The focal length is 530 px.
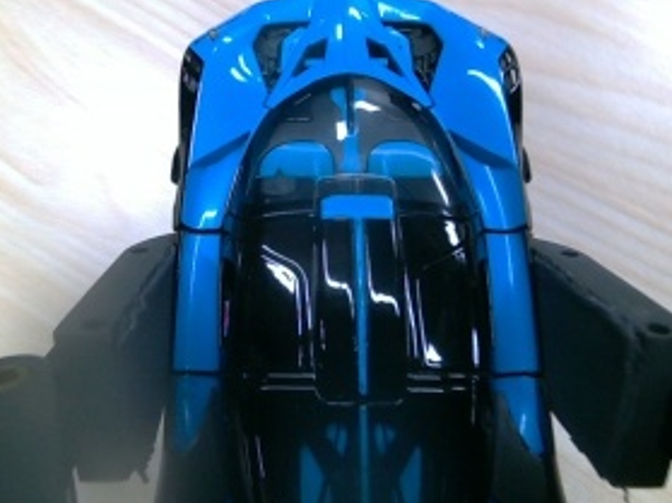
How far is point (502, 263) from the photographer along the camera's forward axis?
8.2cm

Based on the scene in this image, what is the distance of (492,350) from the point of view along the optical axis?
8.0cm

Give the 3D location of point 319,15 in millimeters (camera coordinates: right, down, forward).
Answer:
(-3, -42, 91)

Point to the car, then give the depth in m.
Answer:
(350,229), 0.081 m

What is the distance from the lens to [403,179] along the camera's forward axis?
0.08 meters

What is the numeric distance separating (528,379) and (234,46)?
0.236 ft

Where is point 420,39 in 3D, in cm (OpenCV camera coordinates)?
(1.5, -3.8, 9.3)

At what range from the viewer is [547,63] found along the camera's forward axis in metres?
0.17

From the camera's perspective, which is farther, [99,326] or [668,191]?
[668,191]

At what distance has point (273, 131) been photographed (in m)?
0.09

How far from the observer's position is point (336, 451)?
76 millimetres

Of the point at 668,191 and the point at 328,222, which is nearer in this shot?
the point at 328,222

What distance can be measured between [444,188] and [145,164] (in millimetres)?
110

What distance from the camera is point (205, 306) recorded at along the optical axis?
79mm

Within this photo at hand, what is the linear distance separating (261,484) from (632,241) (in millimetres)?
130

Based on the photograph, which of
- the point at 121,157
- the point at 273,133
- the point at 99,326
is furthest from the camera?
the point at 121,157

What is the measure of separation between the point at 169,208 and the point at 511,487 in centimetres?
12.0

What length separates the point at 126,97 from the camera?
0.547 ft
